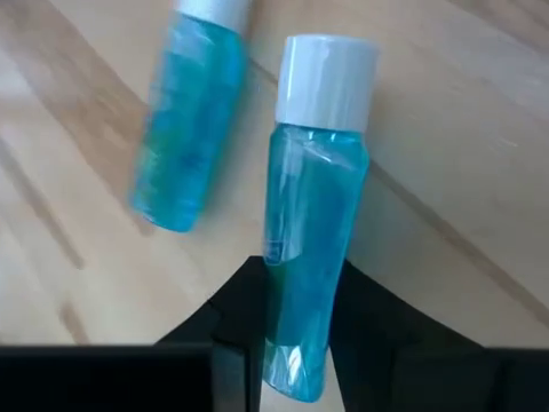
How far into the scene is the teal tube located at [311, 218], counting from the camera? 8.5 centimetres.
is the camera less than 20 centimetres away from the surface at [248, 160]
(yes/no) Yes.
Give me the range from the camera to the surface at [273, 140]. 8.7 centimetres.
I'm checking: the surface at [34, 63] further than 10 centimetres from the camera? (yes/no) Yes.
